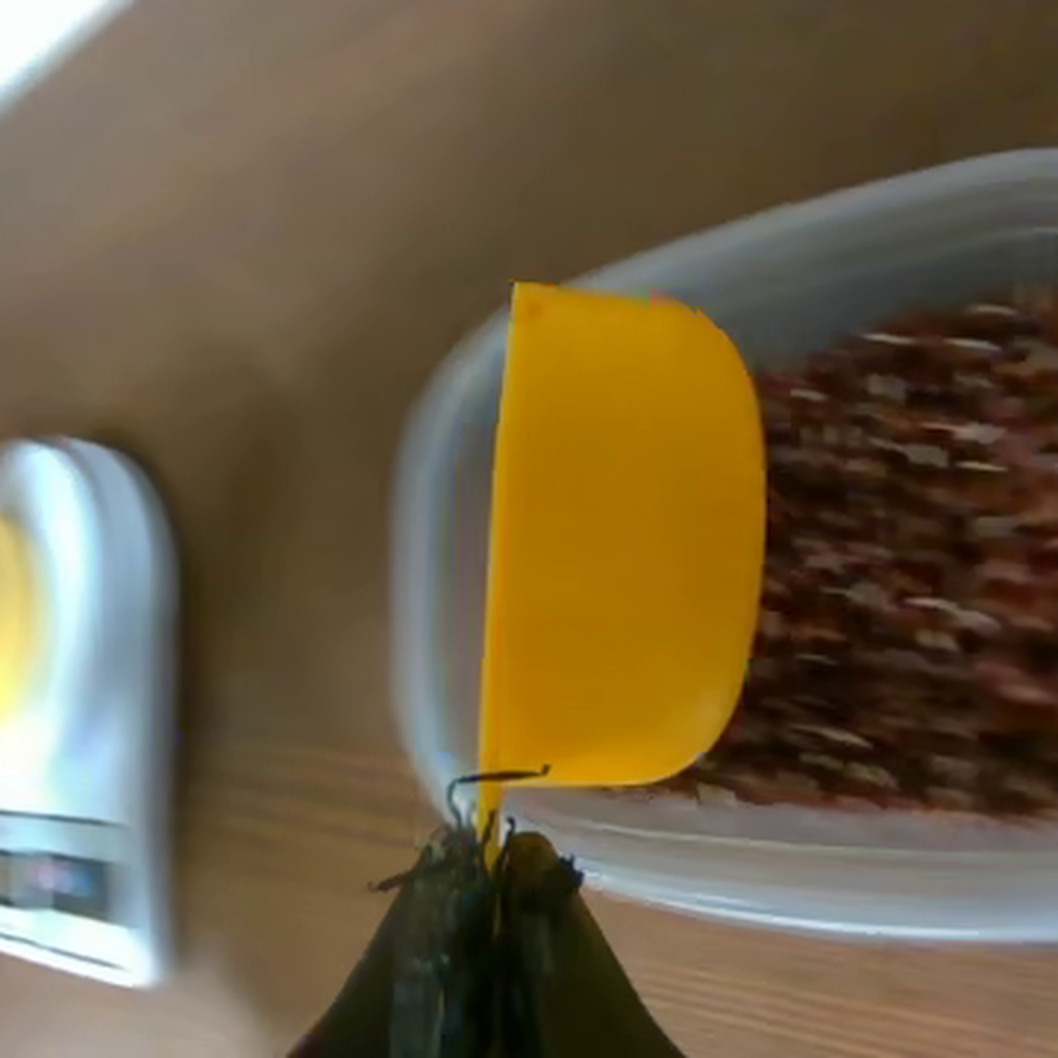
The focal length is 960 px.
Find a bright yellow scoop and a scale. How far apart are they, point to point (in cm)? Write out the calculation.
Bright yellow scoop: pixel (630, 430), depth ≈ 11.5 cm
Scale: pixel (54, 780), depth ≈ 39.4 cm
Gap in the image plane ≈ 23.2 cm
Depth gap = 39.4 − 11.5 = 27.9 cm
Distance = √(gap in the image plane² + depth gap²) = √(23.2² + 27.9²) = 36.3 cm
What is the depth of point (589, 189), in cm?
29.6
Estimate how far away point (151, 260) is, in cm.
45.8
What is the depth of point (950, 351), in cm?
17.6
